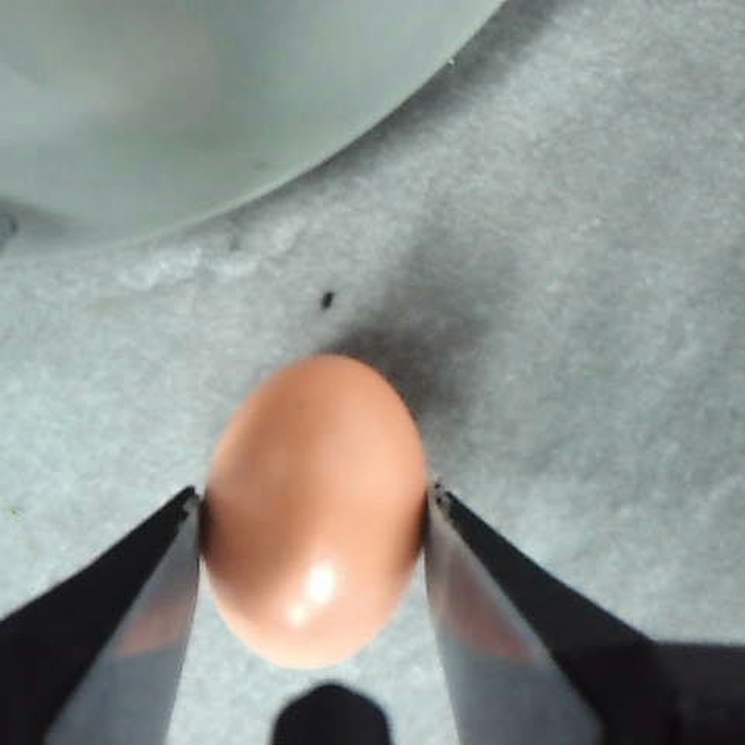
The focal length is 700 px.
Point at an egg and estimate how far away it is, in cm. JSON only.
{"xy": [318, 472], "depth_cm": 11.3}
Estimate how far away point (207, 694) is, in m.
0.16
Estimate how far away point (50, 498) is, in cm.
16.5
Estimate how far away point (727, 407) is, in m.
0.14
